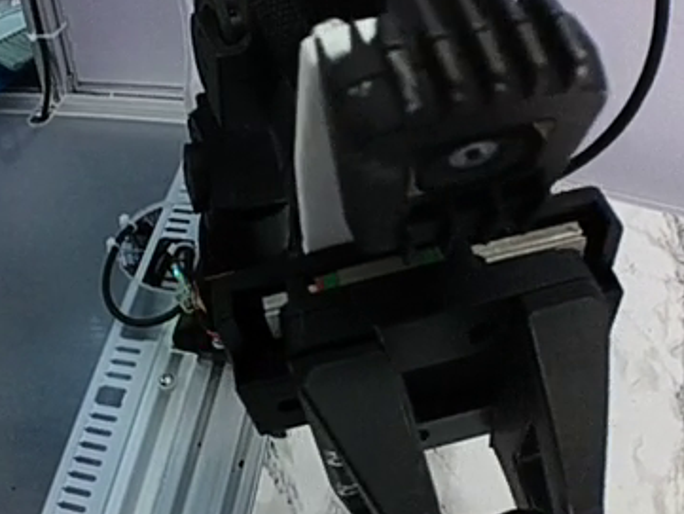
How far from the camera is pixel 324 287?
0.471 feet

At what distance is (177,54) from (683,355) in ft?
1.765

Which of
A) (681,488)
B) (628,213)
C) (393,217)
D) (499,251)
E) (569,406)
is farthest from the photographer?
(628,213)

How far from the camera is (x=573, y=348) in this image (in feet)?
0.429

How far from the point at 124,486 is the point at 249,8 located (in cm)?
28.9

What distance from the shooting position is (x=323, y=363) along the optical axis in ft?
0.435

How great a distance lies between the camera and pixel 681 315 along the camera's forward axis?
1.678 feet

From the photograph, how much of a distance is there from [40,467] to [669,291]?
1.702ft

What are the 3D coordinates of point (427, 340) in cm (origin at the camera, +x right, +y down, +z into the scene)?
(1.9, 1.8, 14.2)

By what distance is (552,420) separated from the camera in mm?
126

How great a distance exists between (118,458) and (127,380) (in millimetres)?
59

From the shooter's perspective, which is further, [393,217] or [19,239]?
[19,239]

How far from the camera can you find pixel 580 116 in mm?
84

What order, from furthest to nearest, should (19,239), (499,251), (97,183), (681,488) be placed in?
(97,183) > (19,239) > (681,488) > (499,251)

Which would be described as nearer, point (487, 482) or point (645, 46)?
point (487, 482)

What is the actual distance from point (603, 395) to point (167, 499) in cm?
31.1

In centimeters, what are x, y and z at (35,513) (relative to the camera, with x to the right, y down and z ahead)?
(-18.7, 15.6, 34.8)

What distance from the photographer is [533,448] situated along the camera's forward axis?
0.444 feet

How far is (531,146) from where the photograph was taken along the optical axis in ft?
0.290

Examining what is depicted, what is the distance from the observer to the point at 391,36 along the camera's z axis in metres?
0.072

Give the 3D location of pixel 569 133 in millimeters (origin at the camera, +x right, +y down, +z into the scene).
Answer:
(32, -18, 88)

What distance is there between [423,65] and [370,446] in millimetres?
79

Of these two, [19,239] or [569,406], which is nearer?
[569,406]
